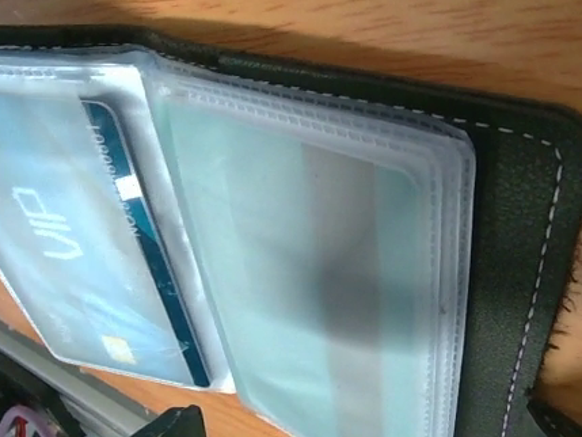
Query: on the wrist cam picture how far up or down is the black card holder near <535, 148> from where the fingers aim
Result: 2.1in up
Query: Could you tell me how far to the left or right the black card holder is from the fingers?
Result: 0.8in to the right
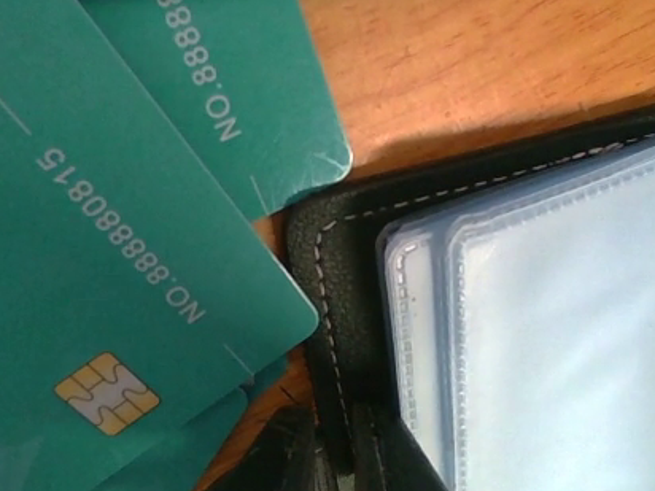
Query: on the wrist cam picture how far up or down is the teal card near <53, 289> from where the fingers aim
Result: 1.3in up
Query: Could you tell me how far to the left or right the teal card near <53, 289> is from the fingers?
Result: 1.3in to the left
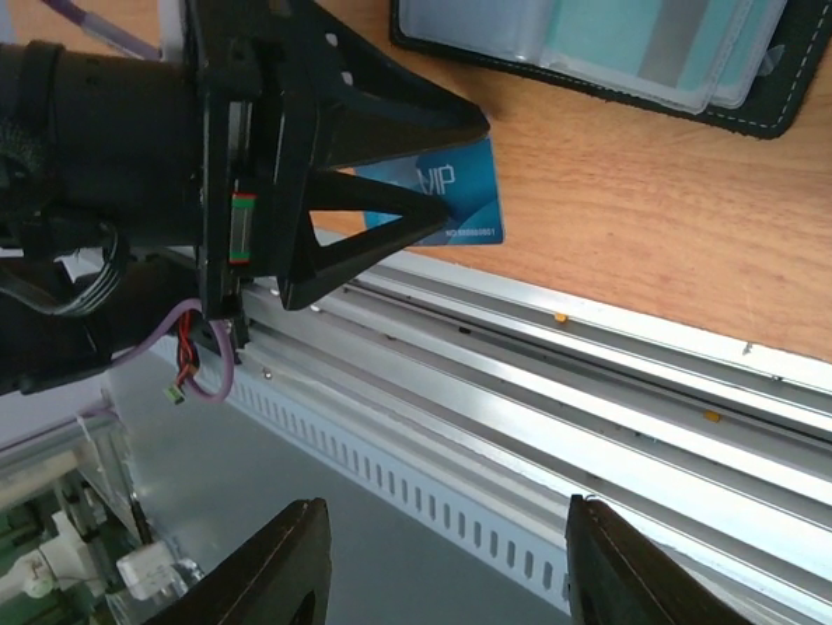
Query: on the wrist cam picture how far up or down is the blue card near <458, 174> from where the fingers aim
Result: 1.2in up
